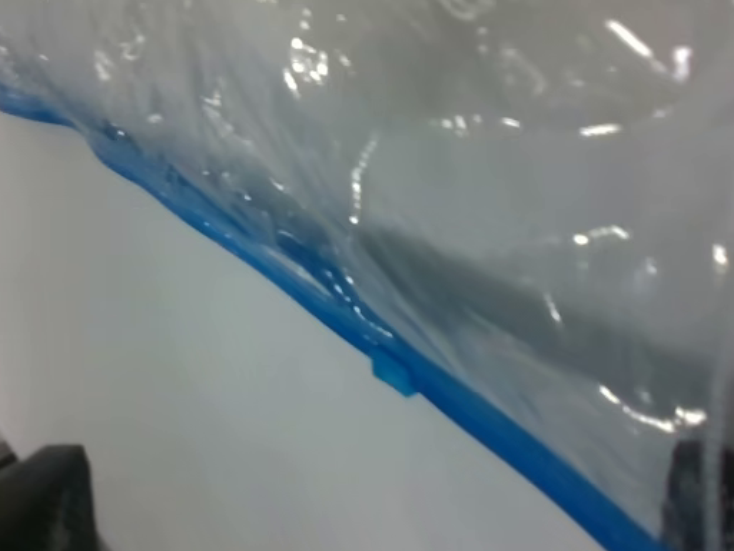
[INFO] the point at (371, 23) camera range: 14.9 centimetres
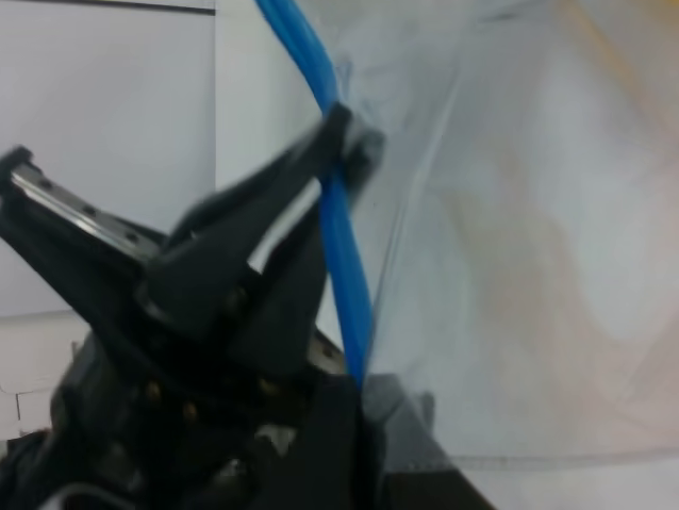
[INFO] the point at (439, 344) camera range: 33.2 centimetres
